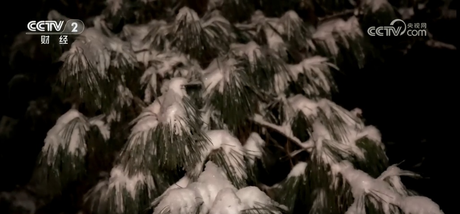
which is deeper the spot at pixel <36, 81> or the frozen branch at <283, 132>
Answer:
The spot at pixel <36, 81>
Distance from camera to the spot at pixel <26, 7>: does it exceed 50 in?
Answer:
No
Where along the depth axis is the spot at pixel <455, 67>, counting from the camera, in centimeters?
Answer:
105 cm
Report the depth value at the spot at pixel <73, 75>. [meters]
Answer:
0.69 m
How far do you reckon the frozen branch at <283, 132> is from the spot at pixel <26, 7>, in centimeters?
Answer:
72 cm
